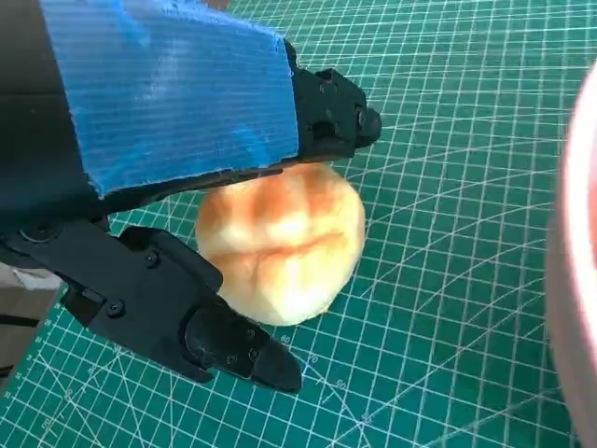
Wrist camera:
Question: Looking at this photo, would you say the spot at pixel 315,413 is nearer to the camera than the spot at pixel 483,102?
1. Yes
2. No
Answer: 1

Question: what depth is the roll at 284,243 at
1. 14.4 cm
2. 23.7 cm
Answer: 1

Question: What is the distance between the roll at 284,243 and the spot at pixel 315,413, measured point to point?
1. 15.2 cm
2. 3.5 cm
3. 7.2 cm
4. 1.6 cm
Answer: 3

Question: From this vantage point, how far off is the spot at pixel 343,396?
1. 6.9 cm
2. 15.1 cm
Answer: 2

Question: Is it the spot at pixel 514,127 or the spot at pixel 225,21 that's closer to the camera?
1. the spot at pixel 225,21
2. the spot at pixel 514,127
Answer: 1

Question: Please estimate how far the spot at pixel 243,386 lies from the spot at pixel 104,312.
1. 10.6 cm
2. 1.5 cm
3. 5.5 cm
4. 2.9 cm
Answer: 1

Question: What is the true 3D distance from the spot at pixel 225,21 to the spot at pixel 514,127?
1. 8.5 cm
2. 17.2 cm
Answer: 2

